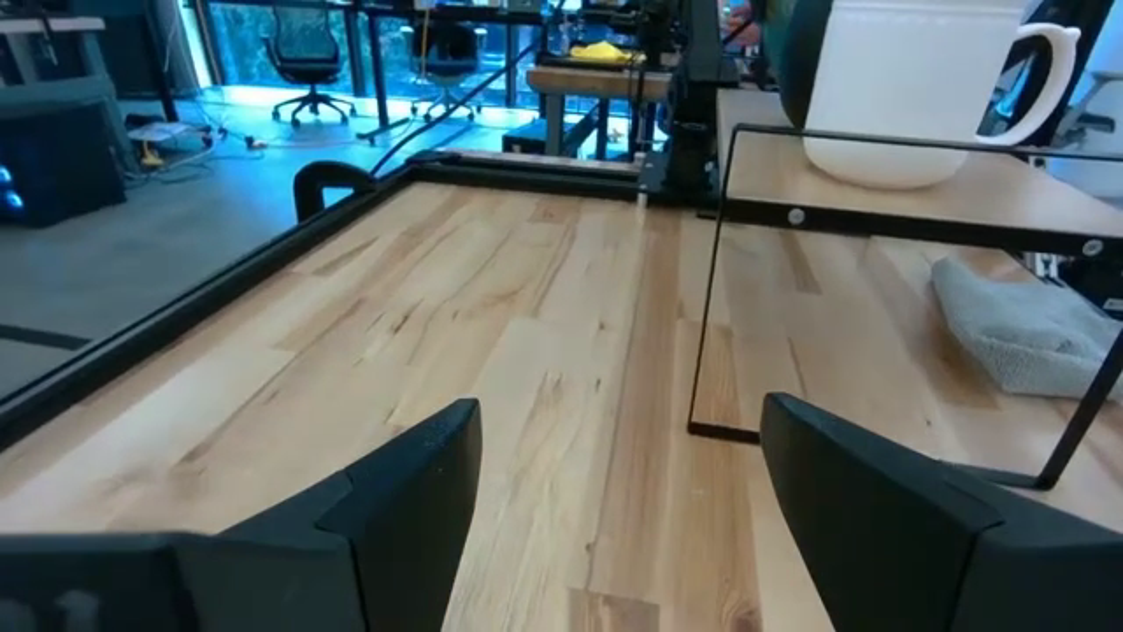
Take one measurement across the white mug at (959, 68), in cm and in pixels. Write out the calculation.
Real size ≈ 12.6 cm
Edge pixels: (820, 57), (1070, 77)
Size in pixels = √((1070 − 820)² + (77 − 57)²) = 251 px
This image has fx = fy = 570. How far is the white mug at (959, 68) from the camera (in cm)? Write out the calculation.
Distance = focal length × real size ÷ size in pixels = 570 × 12.6 ÷ 251 = 28.6 cm
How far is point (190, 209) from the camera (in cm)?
299.8
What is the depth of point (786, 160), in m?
0.36
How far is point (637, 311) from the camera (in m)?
0.49
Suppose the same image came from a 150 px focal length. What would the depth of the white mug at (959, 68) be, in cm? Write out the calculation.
Distance = focal length × real size ÷ size in pixels = 150 × 12.6 ÷ 251 = 7.5 cm
